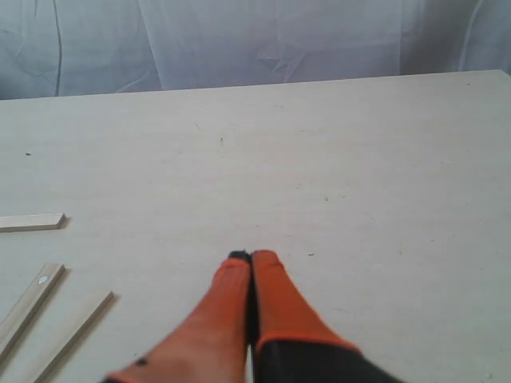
- distance from fingertips to the holed stick at (28, 307)? Roughly is fine.
- 291 mm from the fingertips.
